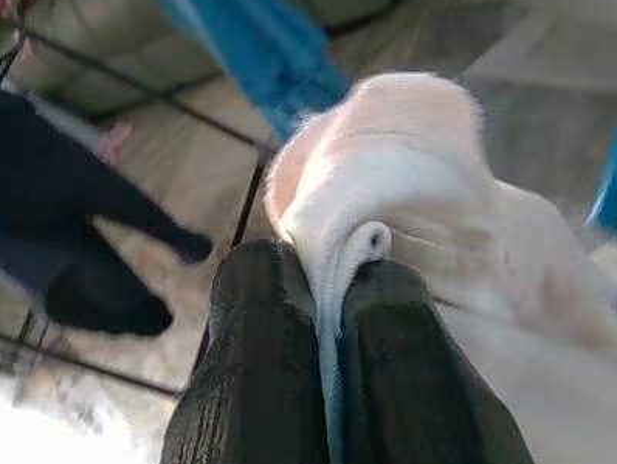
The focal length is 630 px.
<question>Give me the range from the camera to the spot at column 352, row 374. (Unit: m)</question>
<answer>0.071 m.</answer>
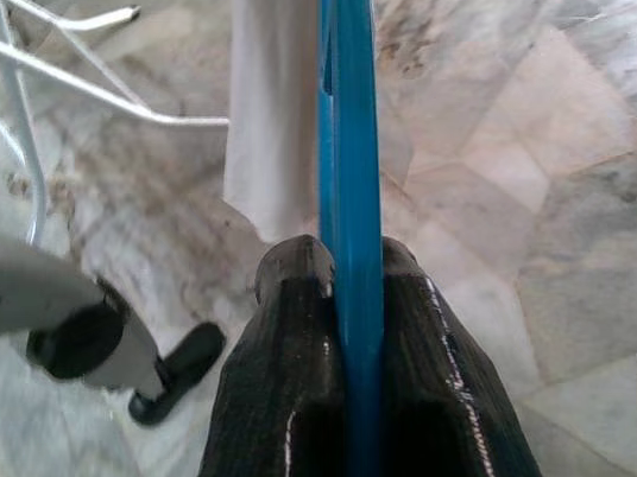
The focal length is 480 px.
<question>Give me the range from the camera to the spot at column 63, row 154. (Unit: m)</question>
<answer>0.974 m.</answer>
